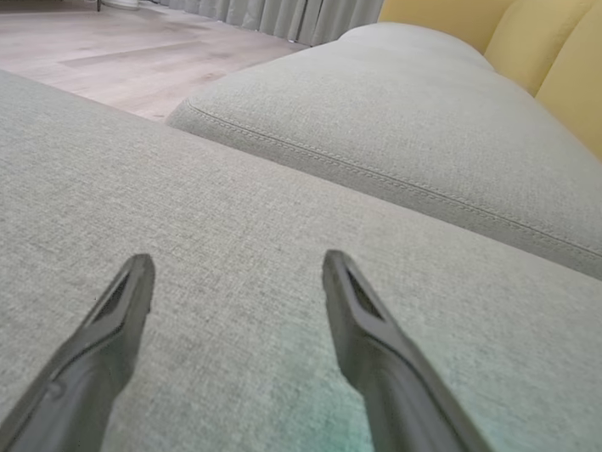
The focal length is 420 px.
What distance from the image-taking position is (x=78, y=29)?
2.021 metres

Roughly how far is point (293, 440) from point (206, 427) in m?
0.020

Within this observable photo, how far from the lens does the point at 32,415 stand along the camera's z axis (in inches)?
2.27

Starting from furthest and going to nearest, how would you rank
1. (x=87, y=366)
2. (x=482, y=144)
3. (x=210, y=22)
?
(x=210, y=22) → (x=482, y=144) → (x=87, y=366)

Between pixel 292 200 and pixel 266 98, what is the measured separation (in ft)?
0.940

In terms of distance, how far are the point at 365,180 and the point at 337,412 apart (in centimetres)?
32.3

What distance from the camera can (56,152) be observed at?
17.4 centimetres

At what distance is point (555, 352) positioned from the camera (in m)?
0.160

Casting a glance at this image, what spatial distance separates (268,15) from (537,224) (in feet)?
11.211

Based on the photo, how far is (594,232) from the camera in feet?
1.339

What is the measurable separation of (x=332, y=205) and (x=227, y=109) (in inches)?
10.38

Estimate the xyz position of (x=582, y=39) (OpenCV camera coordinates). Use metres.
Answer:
(0.685, -0.457, 1.128)

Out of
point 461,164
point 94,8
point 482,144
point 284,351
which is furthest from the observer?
point 94,8

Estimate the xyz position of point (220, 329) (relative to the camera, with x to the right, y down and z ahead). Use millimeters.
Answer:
(-22, 29, 114)

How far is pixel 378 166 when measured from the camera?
418mm

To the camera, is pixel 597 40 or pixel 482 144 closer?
pixel 482 144

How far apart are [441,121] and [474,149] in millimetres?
63

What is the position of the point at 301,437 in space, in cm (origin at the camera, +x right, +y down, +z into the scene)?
(0.0, 4.8, 9.5)

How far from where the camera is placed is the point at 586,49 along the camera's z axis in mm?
1070

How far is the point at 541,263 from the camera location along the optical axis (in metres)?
0.240

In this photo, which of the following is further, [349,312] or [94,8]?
[94,8]

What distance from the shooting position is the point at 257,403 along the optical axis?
0.323ft

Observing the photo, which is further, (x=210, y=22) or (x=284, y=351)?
(x=210, y=22)
